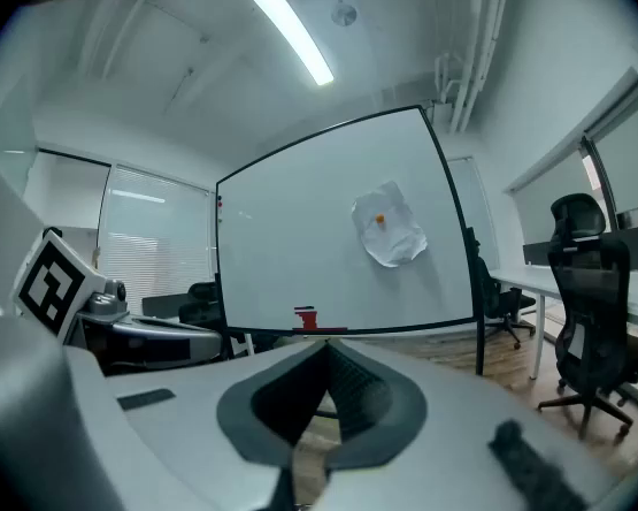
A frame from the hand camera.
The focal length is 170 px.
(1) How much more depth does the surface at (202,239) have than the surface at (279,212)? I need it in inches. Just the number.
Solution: 51.7
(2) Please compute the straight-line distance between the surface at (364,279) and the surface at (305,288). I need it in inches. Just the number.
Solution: 9.9
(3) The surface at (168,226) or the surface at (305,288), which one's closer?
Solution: surface at (305,288)
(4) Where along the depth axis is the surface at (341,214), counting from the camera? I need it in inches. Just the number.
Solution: 26.4
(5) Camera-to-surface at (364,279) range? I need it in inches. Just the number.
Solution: 24.6
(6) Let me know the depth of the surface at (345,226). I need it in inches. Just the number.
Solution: 26.1
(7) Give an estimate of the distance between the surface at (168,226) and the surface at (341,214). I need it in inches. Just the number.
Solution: 84.7
